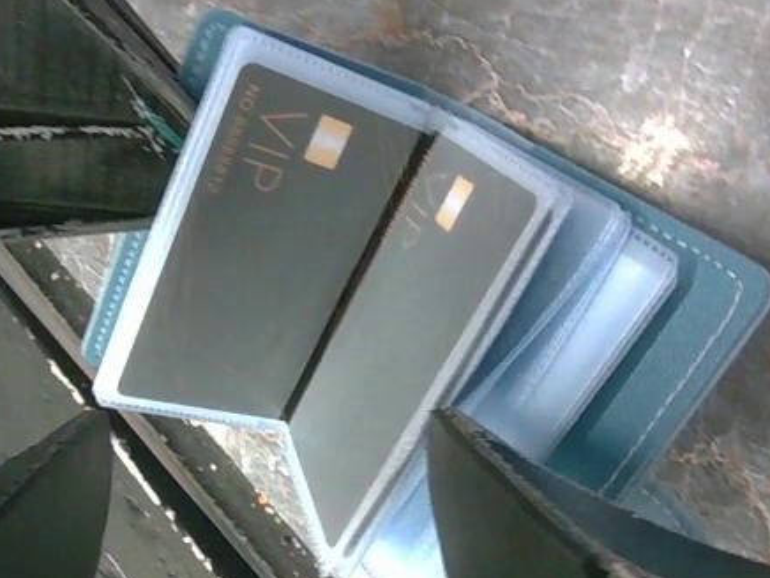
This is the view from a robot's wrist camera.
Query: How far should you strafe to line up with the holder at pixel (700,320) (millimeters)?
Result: right 78 mm
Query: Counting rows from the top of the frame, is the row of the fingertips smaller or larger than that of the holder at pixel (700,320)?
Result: larger
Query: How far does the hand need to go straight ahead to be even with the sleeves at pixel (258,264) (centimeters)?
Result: approx. 4.4 cm
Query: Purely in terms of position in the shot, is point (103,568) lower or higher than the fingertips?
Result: lower
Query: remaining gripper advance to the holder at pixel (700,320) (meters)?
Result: approx. 0.008 m
